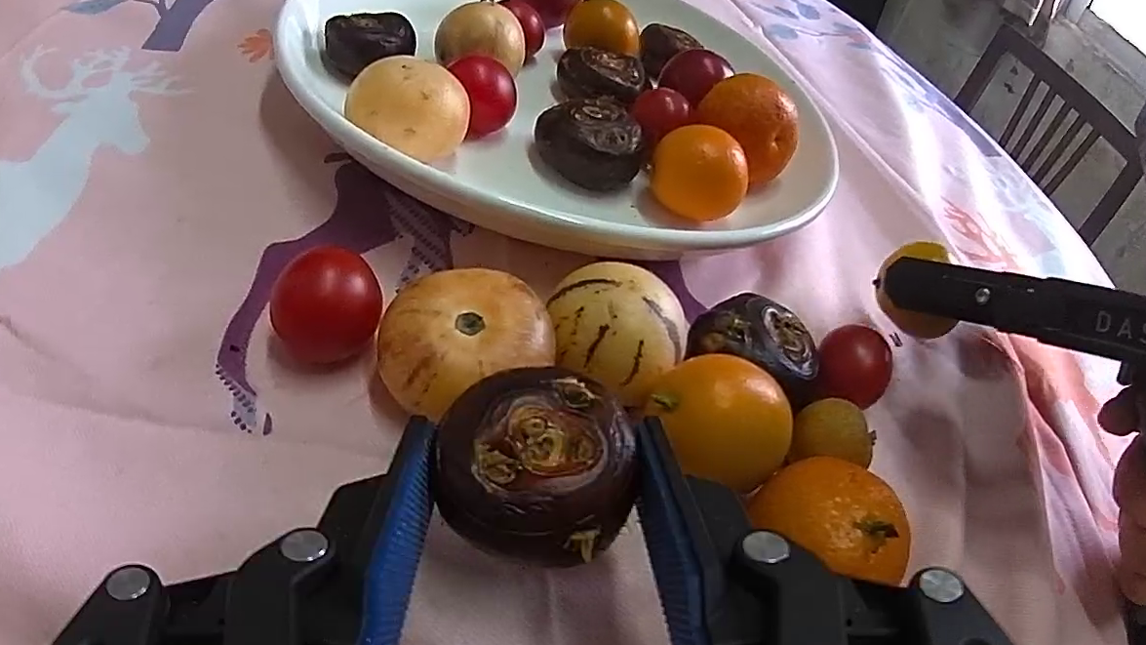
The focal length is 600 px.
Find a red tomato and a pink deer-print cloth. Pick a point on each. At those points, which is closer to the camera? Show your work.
Red tomato: at (327, 301), depth ≈ 14.0 cm
Pink deer-print cloth: at (23, 384), depth ≈ 11.7 cm
Depths: 11.7 < 14.0
Answer: pink deer-print cloth
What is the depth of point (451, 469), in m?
0.11
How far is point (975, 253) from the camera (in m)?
0.28
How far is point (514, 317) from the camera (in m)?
0.14
